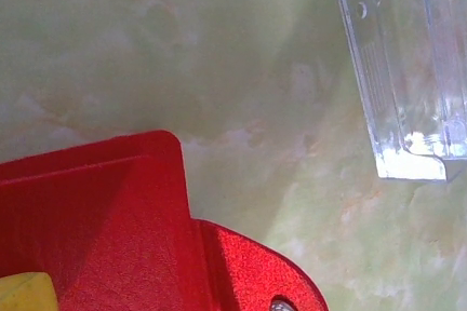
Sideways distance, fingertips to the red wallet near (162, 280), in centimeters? 3 centimeters left
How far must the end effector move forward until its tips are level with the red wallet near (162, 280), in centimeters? 1 centimeter
